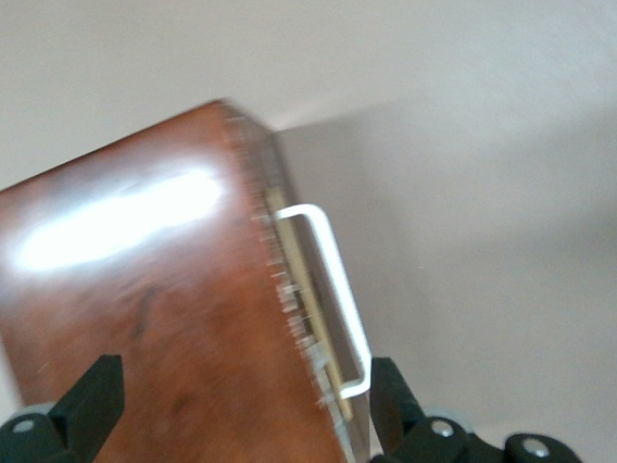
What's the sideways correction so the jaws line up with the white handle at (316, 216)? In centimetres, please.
4.6 centimetres to the right.
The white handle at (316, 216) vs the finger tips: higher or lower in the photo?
Higher.
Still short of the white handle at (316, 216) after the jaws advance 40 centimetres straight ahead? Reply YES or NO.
NO.
